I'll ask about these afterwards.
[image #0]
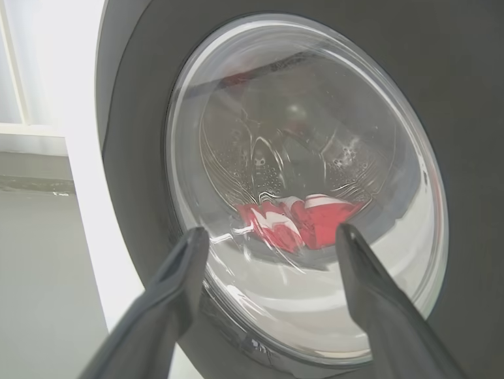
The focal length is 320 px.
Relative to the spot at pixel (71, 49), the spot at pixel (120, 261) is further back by 12.5 centimeters.
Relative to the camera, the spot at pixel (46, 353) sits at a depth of 67.5 centimeters.
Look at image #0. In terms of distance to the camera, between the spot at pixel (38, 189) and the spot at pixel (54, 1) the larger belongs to the spot at pixel (38, 189).
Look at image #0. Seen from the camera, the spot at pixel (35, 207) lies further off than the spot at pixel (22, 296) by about 40.0 centimeters.
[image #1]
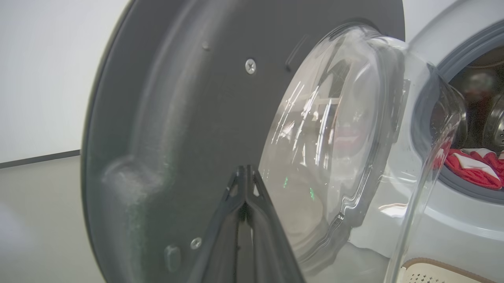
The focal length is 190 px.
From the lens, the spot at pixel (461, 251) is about 39.3 centimeters away.
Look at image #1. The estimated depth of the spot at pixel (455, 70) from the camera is 30.3 centimeters.
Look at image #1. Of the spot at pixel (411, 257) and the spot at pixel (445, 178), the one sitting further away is the spot at pixel (411, 257).
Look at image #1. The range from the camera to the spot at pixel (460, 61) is 29.6 centimeters.
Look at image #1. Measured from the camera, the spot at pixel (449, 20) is 28.1 centimeters away.
